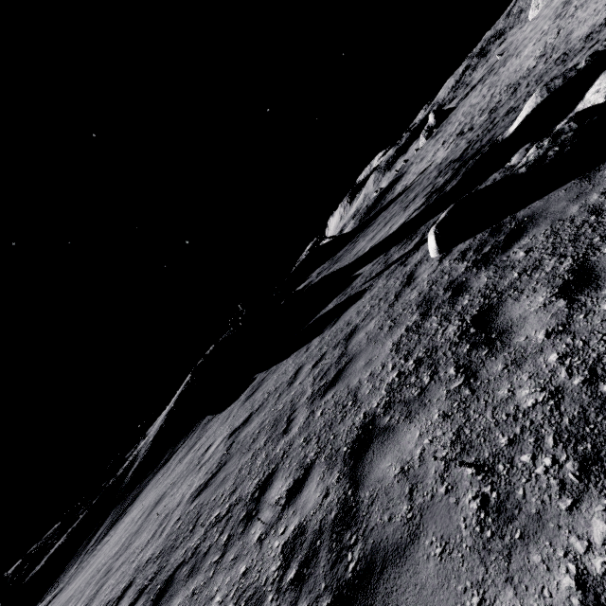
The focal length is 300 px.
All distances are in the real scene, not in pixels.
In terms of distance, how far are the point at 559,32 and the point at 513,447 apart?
49.1 metres

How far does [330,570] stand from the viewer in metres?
2.71

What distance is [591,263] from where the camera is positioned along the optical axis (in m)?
3.25

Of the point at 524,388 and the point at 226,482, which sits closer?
the point at 524,388

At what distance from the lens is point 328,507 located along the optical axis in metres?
3.37

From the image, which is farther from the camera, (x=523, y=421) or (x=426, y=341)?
(x=426, y=341)

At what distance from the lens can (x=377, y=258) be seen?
561 inches

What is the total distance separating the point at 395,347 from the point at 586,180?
402 centimetres

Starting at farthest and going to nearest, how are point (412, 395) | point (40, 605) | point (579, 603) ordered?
point (40, 605), point (412, 395), point (579, 603)

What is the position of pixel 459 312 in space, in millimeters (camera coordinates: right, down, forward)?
(2337, 148, 4520)

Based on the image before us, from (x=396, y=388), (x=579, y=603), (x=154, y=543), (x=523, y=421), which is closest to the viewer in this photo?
(x=579, y=603)

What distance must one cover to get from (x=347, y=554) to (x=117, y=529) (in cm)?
1364

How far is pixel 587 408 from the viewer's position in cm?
214

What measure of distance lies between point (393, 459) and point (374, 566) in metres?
0.96

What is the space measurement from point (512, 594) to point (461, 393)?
1.71 meters

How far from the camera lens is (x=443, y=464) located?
267 cm

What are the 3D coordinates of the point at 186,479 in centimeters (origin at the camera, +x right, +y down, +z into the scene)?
(-351, 530, 909)

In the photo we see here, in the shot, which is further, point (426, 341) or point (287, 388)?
point (287, 388)

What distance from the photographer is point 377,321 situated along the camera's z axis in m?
7.03

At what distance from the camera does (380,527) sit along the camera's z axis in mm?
2660

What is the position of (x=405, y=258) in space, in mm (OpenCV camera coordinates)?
(3369, -1475, 9938)

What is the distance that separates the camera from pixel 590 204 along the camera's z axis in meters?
4.20

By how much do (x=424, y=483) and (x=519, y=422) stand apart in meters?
0.94
